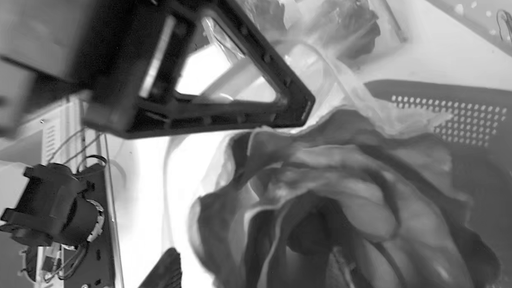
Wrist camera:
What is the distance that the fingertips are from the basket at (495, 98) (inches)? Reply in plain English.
Distance is 15.2in.

